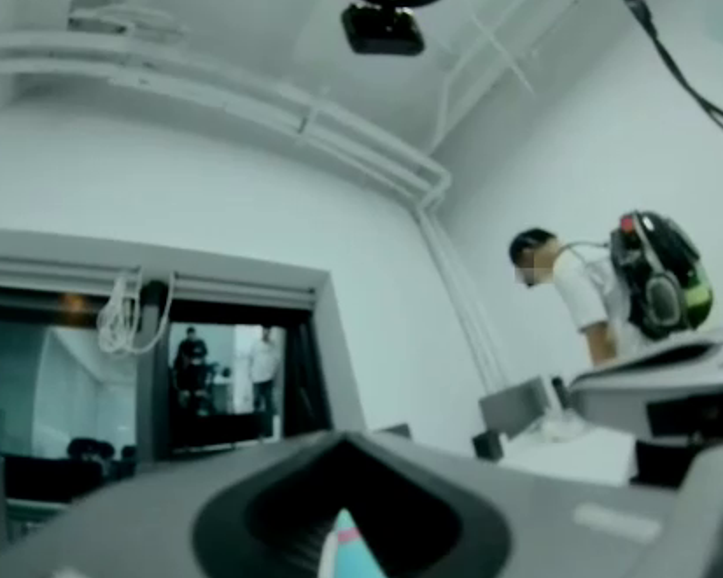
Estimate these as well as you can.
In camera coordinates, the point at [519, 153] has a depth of 76.4 in.
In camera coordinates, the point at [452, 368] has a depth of 59.2 in.
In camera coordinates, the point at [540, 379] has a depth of 60.7 in.
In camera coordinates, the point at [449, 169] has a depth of 98.5 in.
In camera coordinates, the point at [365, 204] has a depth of 76.8 in.
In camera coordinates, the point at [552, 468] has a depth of 21.1 in.
